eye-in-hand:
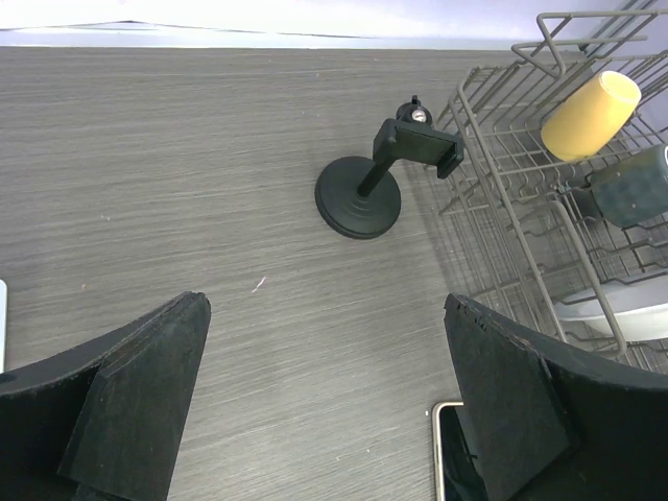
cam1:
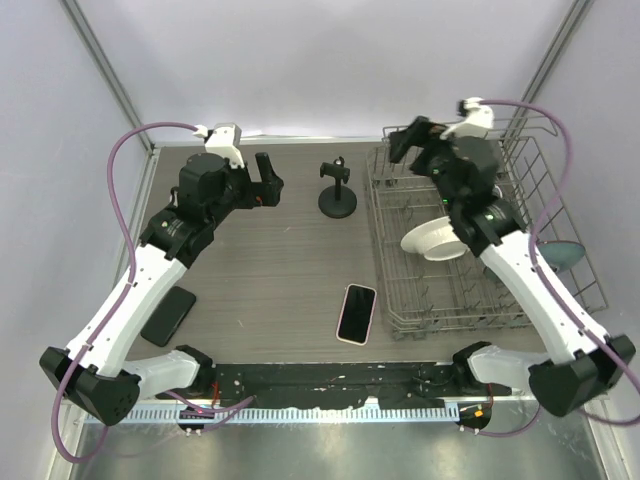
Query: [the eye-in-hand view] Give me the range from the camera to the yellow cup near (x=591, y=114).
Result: Roughly 52.0cm.
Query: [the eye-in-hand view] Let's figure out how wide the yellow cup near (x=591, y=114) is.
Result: Roughly 7.9cm.
